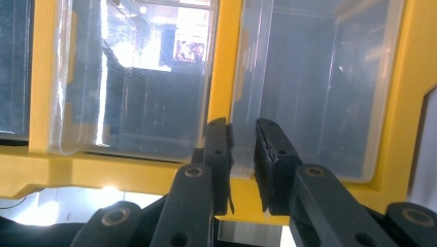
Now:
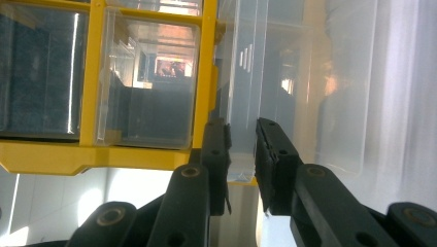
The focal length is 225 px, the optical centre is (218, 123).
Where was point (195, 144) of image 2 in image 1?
hidden
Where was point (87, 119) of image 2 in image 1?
[38, 112]
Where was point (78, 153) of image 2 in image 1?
[24, 166]
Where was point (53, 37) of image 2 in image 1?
out of view
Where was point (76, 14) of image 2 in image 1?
out of view
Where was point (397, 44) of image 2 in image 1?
out of view
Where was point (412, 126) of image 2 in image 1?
out of view
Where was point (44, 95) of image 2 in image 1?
out of view
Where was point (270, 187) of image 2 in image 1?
on the gripper
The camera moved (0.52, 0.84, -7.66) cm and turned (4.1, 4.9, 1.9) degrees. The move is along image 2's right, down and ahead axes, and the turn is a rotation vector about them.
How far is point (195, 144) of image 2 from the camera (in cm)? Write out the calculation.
In image 1: hidden, so can't triangulate
Estimated depth ≈ 19.6 cm
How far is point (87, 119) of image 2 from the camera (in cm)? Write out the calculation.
In image 1: (38, 112)
Lens distortion: small
With the camera's turn undone = (38, 112) rotated by (-4.1, -4.9, -1.9) degrees = (4, 135)
Parallax in x = 4 − 87 = -83 px
Pixels from centre = 4 − 218 = -214 px
Depth = (focal length × move right − pixels from centre × move ahead) / parallax = (225 × 0.52 − (-214) × (-7.66)) / (-83) = (117 − 1639.24) / (-83) = -1522.24 / (-83) = 18.3 cm
